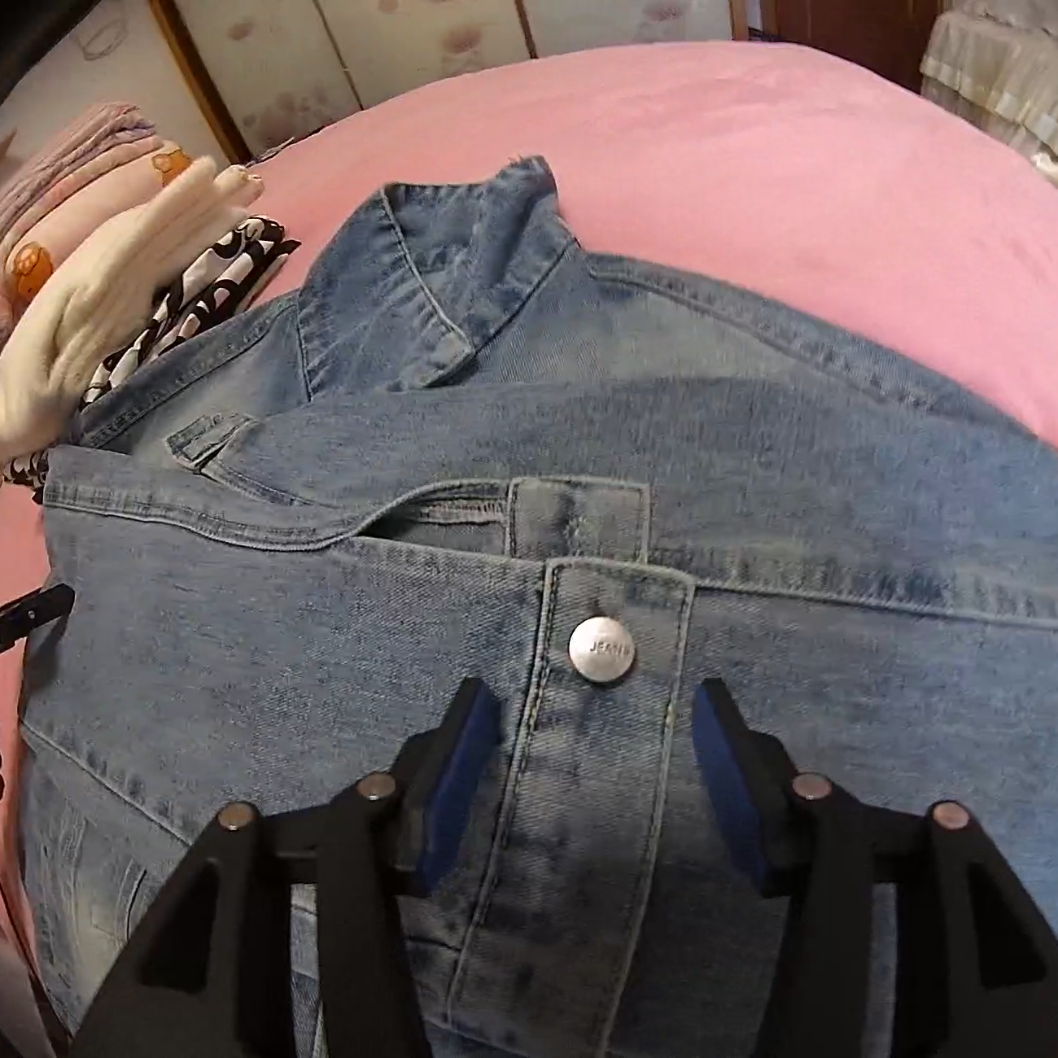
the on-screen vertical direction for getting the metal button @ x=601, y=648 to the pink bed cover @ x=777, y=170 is up
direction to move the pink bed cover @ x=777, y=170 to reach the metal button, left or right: left
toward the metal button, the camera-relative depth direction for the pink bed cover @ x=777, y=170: closer
